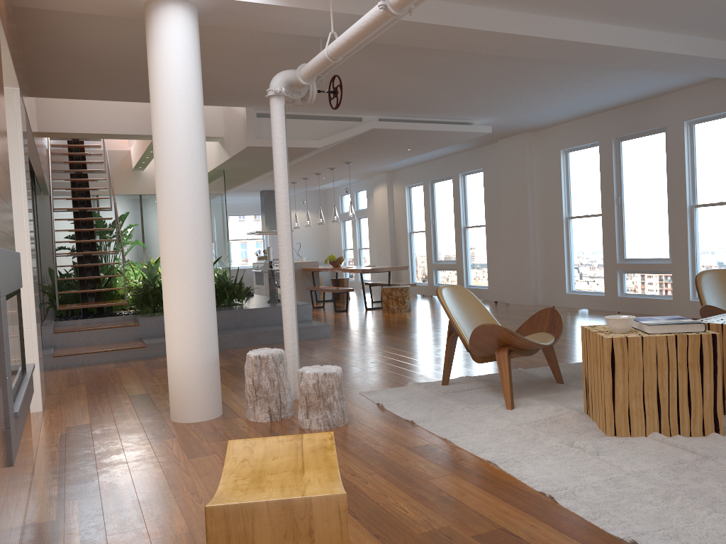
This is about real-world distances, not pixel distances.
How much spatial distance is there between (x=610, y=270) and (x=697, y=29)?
375 cm

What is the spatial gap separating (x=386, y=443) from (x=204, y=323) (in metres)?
1.41

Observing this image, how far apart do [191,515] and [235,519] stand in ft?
3.71

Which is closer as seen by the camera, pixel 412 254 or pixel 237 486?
pixel 237 486

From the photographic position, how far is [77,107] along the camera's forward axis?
7.43 meters

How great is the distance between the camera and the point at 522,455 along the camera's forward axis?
9.79ft

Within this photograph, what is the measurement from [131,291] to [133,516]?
561cm

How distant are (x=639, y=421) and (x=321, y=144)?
5294 millimetres

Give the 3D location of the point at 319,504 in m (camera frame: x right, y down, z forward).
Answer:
(-0.11, 0.57, 1.54)

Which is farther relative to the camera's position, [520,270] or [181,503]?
[520,270]

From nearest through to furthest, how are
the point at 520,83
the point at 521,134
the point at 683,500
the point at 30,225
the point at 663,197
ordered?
the point at 683,500, the point at 30,225, the point at 520,83, the point at 663,197, the point at 521,134

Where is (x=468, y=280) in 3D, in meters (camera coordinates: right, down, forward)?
(1.98, 0.17, 11.77)

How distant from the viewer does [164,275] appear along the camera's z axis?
3938mm

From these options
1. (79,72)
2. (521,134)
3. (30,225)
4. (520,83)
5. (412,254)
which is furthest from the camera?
(412,254)

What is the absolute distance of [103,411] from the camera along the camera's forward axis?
14.2 feet

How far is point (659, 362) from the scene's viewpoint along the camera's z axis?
3135mm

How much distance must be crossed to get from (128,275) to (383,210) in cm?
661

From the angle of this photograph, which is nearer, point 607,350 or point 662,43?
point 607,350

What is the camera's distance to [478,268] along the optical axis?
452 inches

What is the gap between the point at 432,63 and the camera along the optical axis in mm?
5806

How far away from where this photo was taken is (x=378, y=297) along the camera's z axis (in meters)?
13.2

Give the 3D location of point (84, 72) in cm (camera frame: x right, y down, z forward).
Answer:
(-245, -175, 553)

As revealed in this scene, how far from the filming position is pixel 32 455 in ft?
10.6
